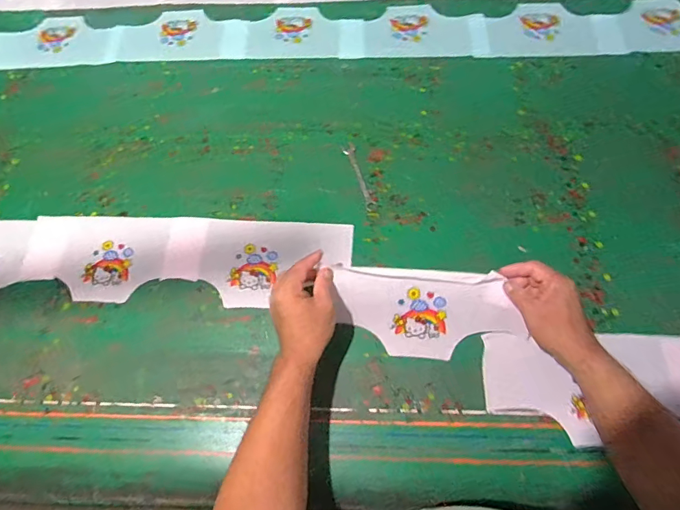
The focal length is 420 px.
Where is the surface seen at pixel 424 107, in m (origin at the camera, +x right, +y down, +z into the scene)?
(0.165, -0.288, 0.819)

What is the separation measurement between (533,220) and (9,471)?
88.1cm

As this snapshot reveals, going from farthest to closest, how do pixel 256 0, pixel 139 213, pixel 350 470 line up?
1. pixel 256 0
2. pixel 139 213
3. pixel 350 470

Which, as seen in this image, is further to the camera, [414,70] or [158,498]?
[414,70]

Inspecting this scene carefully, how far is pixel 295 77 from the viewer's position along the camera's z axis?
2.777 feet

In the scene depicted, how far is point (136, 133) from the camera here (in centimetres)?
81.7

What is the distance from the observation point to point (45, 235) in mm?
735

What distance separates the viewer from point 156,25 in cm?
93.2

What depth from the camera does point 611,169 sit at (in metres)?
0.725

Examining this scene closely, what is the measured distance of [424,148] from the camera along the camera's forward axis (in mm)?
774

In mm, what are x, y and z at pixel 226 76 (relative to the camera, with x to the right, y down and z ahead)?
(-236, -371, 872)

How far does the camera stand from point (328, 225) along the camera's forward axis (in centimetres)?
71.7

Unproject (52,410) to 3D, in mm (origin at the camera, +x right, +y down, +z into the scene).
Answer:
(-422, 229, 617)

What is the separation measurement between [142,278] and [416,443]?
504mm

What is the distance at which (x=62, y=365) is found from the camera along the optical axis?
25.34 inches

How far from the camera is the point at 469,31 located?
893 mm

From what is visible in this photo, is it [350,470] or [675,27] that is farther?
[675,27]

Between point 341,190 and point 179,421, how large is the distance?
0.446 meters

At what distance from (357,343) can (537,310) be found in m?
0.257

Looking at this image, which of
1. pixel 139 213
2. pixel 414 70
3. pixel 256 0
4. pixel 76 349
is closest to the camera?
pixel 76 349

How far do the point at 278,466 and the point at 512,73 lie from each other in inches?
32.06

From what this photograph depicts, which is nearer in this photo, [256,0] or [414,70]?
[414,70]

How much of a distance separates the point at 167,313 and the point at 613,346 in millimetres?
688
